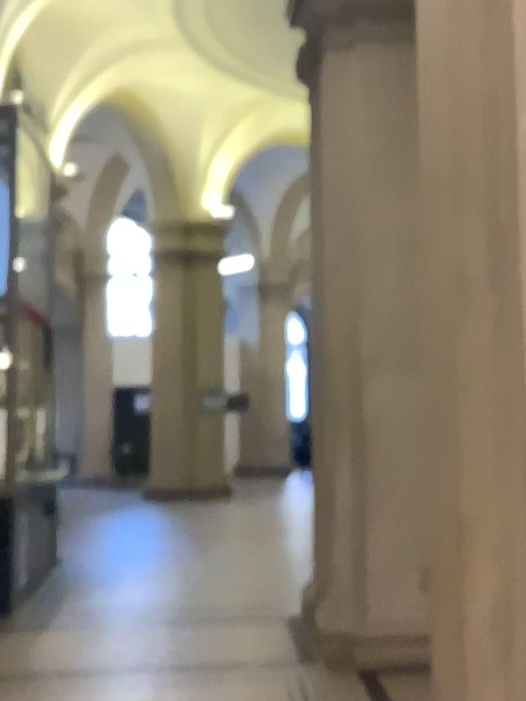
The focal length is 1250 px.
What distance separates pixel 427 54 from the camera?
439 centimetres

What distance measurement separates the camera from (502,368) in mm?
3910

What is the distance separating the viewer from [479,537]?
13.3 ft

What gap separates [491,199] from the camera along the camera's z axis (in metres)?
3.98
